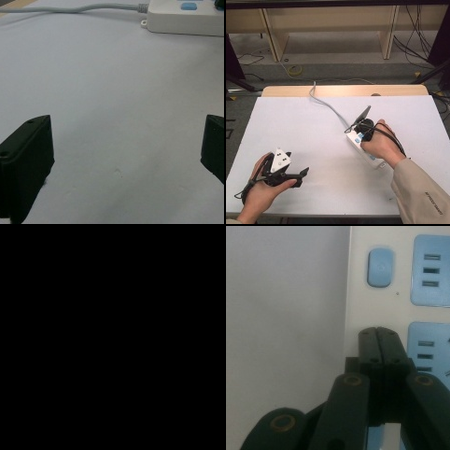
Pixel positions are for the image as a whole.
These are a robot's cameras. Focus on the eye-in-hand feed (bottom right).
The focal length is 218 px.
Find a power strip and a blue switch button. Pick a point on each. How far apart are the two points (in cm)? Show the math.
Power strip: pixel (360, 285), depth: about 10.7 cm
Blue switch button: pixel (380, 267), depth: about 10.4 cm
Gap in the image plane: about 1.3 cm
Depth gap = 10.7 - 10.4 = 0.3 cm
Straight-line distance = sqrt(gap in the image plane^2 + depth gap^2) = sqrt(1.3^2 + 0.3^2) = 1.3 cm
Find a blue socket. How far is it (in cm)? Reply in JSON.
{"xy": [443, 355], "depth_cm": 10.8}
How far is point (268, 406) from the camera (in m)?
0.14
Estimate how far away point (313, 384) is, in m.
0.14
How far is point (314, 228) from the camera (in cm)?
13.4
